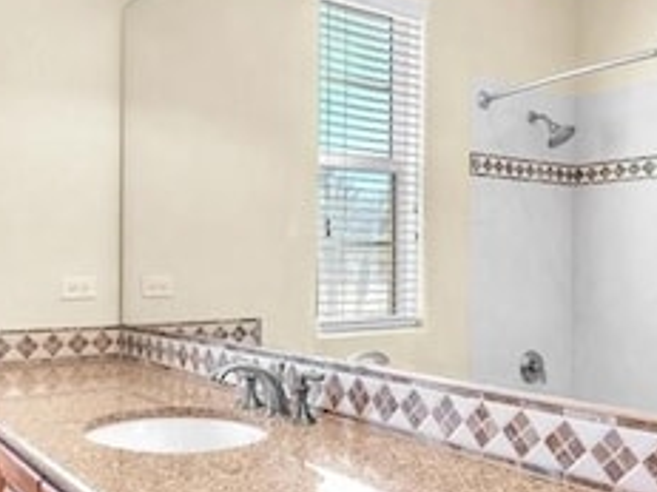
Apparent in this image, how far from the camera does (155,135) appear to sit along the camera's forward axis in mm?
2393

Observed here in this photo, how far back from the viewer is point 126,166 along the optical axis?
98.6 inches

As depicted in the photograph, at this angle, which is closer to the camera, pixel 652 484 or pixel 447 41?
pixel 652 484

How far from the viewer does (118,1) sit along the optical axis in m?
2.56

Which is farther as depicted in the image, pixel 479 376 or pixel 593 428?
pixel 479 376

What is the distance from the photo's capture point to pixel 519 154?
1.26m

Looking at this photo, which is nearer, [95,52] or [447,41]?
[447,41]

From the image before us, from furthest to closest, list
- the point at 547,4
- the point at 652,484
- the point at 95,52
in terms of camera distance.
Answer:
the point at 95,52
the point at 547,4
the point at 652,484

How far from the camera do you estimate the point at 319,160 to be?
1782 mm

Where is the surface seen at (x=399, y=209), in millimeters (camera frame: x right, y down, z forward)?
(142, -69, 1560)

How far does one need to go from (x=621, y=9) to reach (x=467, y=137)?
1.12ft

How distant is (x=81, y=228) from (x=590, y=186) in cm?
176

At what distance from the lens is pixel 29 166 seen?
7.71 feet

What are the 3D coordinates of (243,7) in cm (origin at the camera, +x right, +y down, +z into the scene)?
(-22, -61, 203)

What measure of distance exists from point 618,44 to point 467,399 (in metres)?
0.61

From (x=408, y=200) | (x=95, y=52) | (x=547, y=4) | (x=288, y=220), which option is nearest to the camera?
(x=547, y=4)

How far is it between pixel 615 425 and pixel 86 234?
6.01ft

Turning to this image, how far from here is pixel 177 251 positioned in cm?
226

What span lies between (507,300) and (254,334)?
0.84 metres

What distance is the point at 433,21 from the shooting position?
1.47 meters

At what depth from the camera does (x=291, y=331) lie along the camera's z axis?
1830mm

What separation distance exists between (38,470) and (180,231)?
1028 mm

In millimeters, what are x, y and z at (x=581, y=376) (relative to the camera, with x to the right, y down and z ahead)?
(374, 197, 1131)
